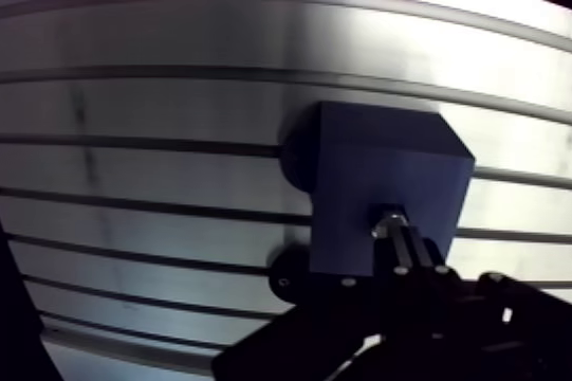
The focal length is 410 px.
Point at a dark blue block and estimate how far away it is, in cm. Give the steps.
Pixel: (395, 159)
Opposite edges: (314, 189), (466, 189)
Apparent size = 466 − 314 = 152 px
Real size ≈ 7.5 cm
Depth = focal length × real size ÷ apparent size = 410 × 7.5 ÷ 152 = 20.2 cm
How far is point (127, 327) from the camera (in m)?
0.345
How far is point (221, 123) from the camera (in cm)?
24.7
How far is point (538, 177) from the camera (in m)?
0.272
